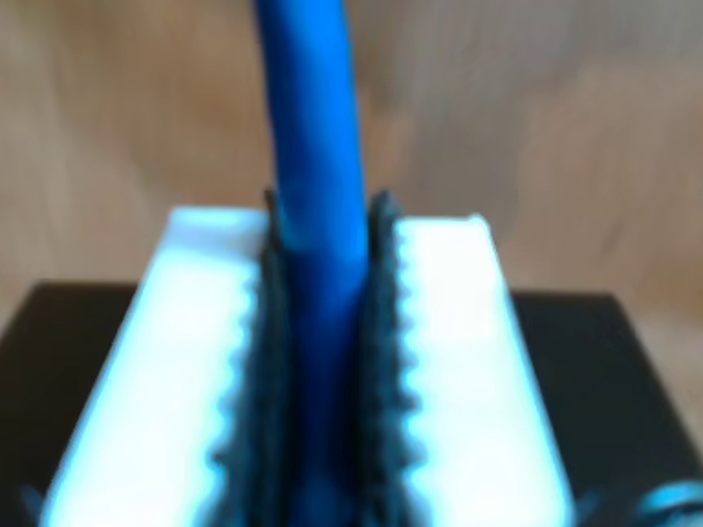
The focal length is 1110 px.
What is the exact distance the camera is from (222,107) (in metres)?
0.189

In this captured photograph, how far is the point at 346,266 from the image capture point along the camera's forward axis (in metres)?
0.098

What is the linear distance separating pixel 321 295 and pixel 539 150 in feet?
0.318

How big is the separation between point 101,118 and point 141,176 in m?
0.012

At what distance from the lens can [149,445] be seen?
0.243ft

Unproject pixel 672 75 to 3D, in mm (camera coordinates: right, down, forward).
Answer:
(52, -30, 181)

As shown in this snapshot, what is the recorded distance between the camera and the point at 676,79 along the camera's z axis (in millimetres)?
181

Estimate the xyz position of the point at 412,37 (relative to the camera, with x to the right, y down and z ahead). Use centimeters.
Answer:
(1.0, -3.7, 18.2)

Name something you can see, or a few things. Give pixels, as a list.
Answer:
- cable [302, 85]

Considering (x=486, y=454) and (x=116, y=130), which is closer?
(x=486, y=454)

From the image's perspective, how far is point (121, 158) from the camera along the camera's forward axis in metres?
0.194

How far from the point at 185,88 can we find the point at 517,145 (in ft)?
0.186

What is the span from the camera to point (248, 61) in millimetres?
186

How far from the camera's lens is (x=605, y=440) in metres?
0.079

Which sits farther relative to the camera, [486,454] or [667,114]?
[667,114]

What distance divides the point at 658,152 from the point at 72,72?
0.327 ft

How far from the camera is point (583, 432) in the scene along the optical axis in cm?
8.0
